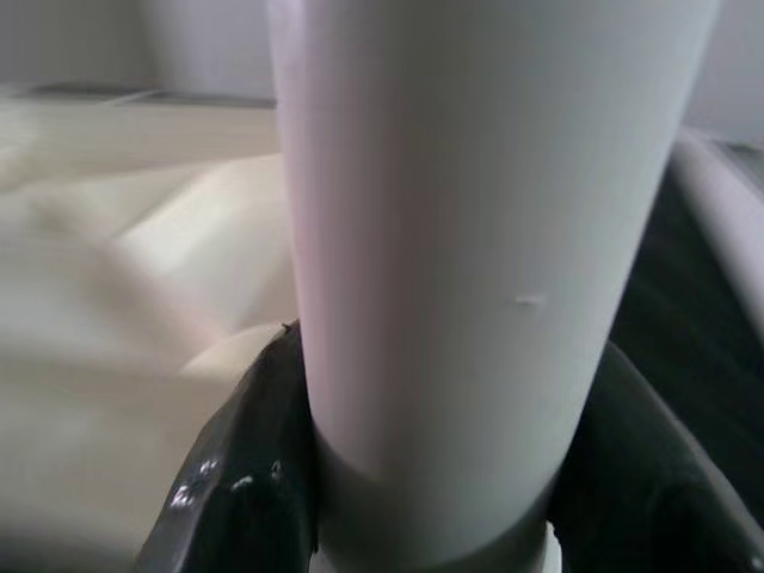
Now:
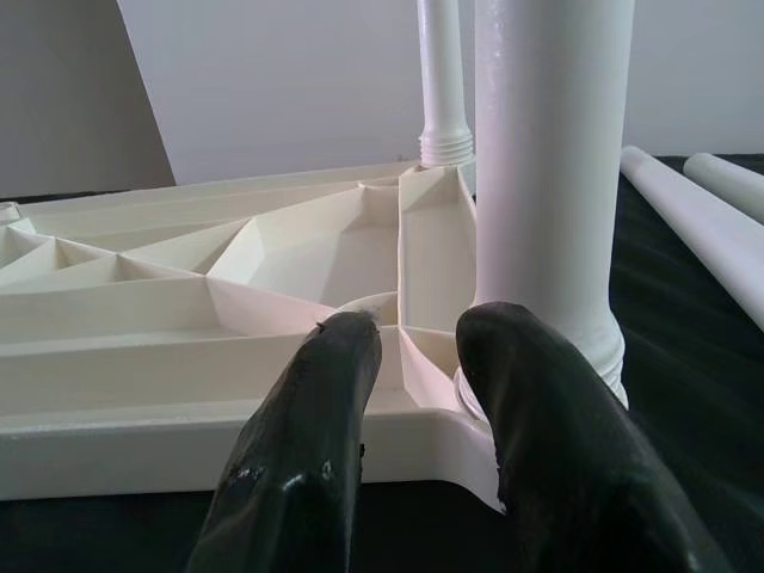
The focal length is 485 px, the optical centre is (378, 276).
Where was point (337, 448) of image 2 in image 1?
on the gripper
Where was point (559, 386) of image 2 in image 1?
on the gripper
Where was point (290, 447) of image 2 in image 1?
on the gripper
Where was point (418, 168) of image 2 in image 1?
hidden
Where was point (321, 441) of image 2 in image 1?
on the gripper
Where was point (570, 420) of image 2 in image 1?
on the gripper
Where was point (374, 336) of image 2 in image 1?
on the gripper
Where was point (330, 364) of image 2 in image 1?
on the gripper
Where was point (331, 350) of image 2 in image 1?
on the gripper
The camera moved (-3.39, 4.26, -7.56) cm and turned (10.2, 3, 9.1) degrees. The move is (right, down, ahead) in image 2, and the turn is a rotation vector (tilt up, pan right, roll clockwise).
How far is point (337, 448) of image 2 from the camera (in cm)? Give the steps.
Match in image 1: it moves with the camera, so can't triangulate
Depth ≈ 6.2 cm
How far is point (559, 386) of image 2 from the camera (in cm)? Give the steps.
Match in image 1: it moves with the camera, so can't triangulate
Depth ≈ 6.8 cm
